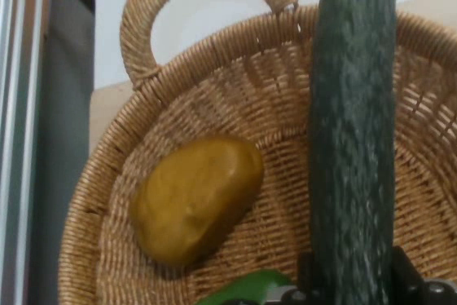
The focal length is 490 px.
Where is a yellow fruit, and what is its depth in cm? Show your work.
Pixel: (199, 191)
Edges: (148, 253), (242, 140)
Size in the image = √((242 - 148)² + (253 - 140)²) = 147 px
True size ≈ 9.0 cm
Depth = focal length × true size / size in the image = 490 × 9.0 / 147 = 30.0 cm
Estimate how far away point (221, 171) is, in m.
0.293
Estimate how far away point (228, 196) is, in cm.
29.4
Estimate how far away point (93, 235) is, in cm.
29.5
